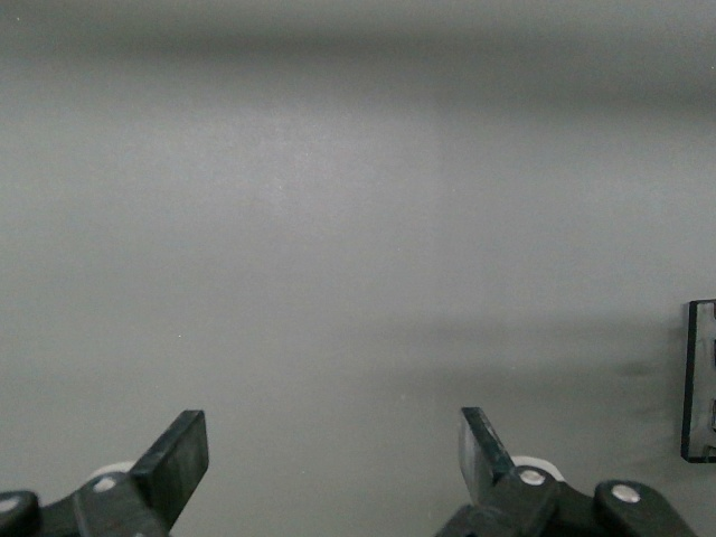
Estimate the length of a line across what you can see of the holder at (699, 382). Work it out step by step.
True size ≈ 22.6 cm
Edges: (698, 300), (698, 462)
Apparent size = 462 − 300 = 162 px
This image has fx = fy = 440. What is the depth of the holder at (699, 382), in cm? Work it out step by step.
Distance = focal length × true size / apparent size = 440 × 22.6 / 162 = 61.4 cm
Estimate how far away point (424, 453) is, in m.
0.615
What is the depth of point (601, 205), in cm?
57.0
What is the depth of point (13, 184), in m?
0.592
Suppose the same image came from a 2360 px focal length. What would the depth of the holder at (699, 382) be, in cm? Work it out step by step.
Distance = focal length × true size / apparent size = 2360 × 22.6 / 162 = 329.2 cm
